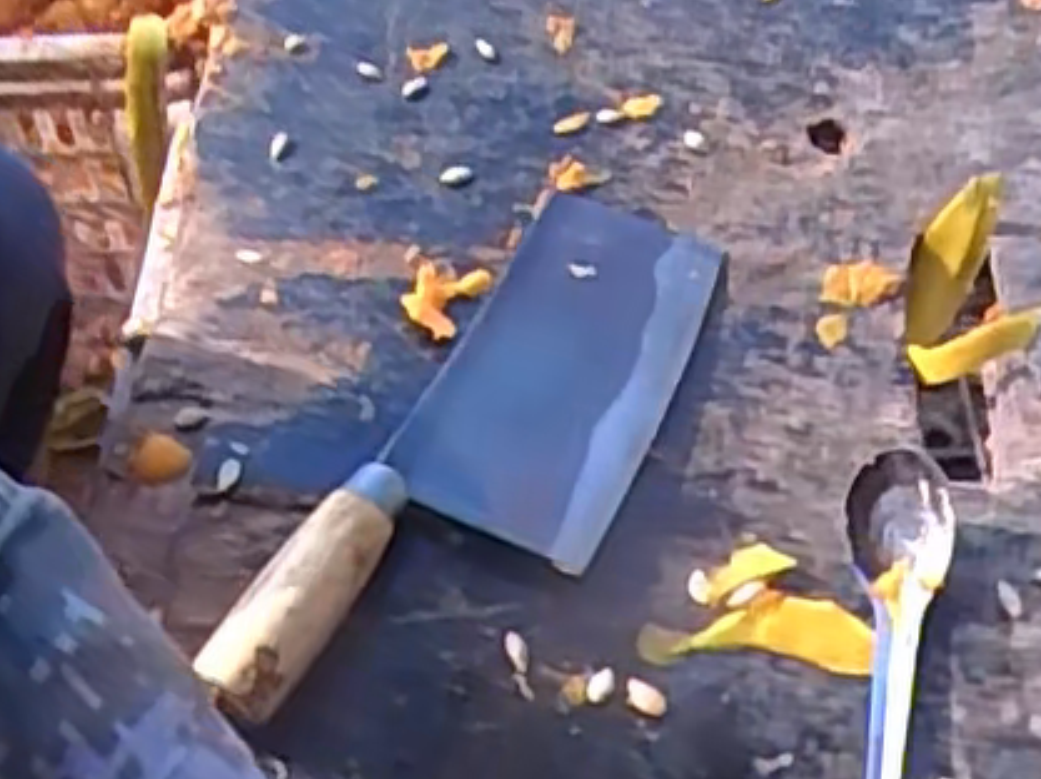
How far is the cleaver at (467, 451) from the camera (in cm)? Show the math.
Edges: (654, 221), (260, 723)
Real size ~ 23.5 cm
Size in pixels = sqrt((654 - 260)**2 + (723 - 221)**2) = 638 px
Focal length ~ 1480 px
Depth = focal length * real size / size in pixels = 1480 * 23.5 / 638 = 54.5 cm
